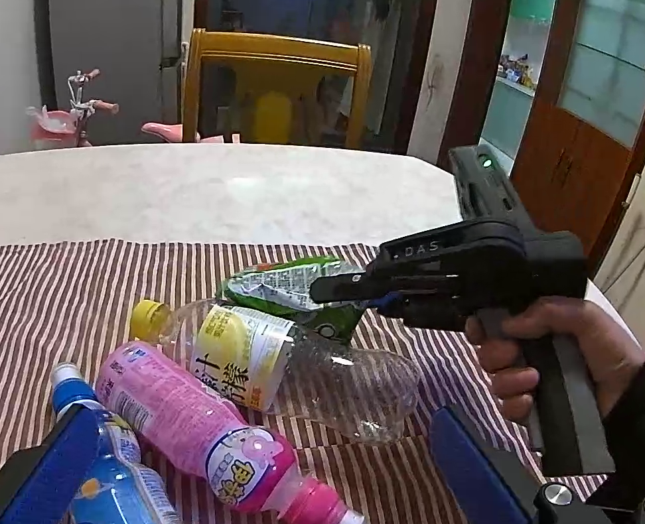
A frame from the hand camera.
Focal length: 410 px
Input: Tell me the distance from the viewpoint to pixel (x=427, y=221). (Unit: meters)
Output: roughly 0.564 meters
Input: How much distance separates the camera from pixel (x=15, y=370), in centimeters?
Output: roughly 24.5 centimeters
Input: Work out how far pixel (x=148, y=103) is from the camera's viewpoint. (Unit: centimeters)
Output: roughly 160.2 centimeters
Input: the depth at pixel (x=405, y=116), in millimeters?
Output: roughly 2784 millimeters
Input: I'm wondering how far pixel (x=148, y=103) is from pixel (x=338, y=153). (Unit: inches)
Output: roughly 50.5 inches
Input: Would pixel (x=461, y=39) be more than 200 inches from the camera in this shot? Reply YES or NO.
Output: NO
